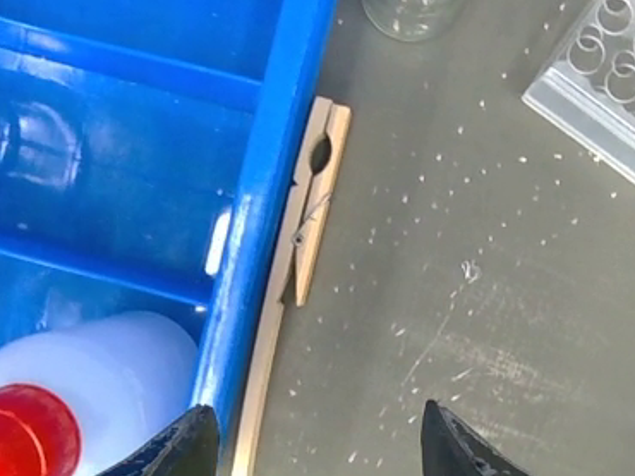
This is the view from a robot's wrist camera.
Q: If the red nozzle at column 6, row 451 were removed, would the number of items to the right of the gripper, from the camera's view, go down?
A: no
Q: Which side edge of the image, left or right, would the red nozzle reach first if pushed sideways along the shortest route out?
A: left
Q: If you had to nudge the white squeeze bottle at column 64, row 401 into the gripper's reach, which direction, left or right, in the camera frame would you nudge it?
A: right
